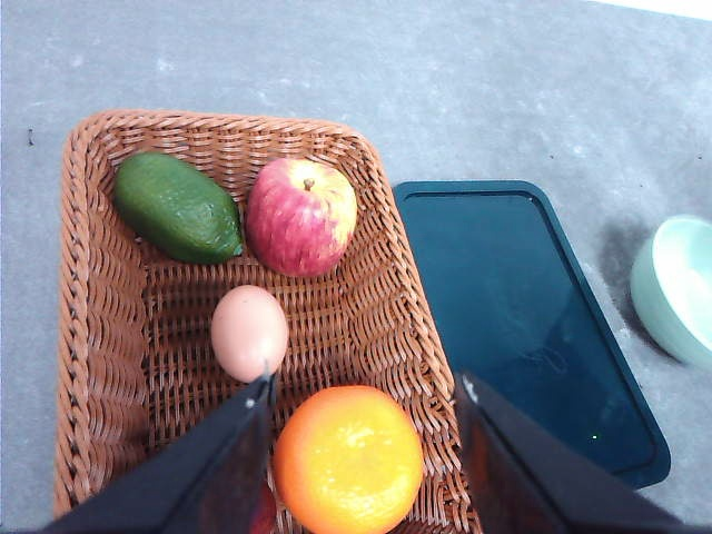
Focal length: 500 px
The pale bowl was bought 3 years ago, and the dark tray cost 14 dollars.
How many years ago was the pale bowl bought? The pale bowl was bought 3 years ago.
How far into the scene is the surface at <505, 284>, counting from the camera? Reply in plain English. The distance from the camera to the surface at <505, 284> comes out to 42.1 cm.
Between the orange near <348, 458> and the apple near <300, 215>, how much farther out is the latter? Reply in plain English. From the viewpoint, the apple near <300, 215> is farther than the orange near <348, 458> by approximately 5.3 cm.
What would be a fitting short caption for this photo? A gripper reaches over a basket of produce and an egg.
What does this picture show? A gripper is over a woven basket holding a green avocado-like item, an apple, an egg and an orange, with a dark teal tray and a pale green bowl beside it on a grey surface.
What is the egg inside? A woven basket
